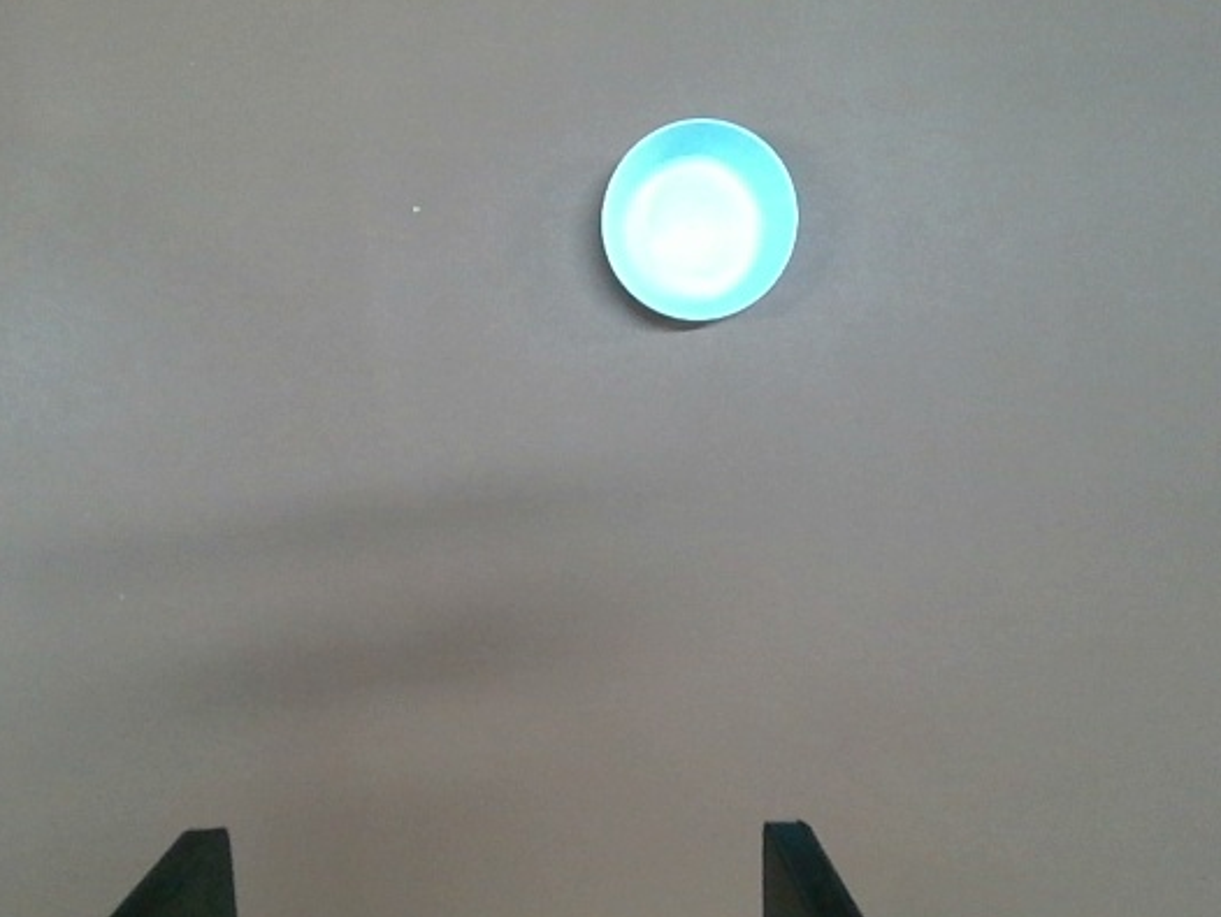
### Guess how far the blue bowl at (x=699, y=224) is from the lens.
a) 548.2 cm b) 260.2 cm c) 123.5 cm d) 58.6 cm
d)

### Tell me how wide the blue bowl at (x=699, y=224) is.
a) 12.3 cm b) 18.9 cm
a)

